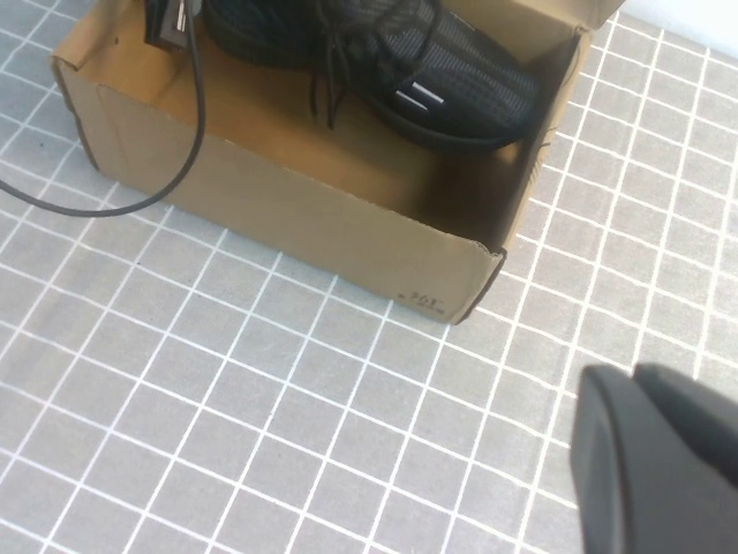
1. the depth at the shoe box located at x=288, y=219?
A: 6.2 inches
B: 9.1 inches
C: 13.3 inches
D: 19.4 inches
D
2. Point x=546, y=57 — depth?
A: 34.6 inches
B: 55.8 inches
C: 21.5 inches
C
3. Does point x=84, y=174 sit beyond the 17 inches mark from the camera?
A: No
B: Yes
B
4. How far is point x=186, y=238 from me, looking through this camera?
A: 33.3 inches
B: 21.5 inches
B
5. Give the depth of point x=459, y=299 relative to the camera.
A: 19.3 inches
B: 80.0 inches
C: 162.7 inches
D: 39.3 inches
A
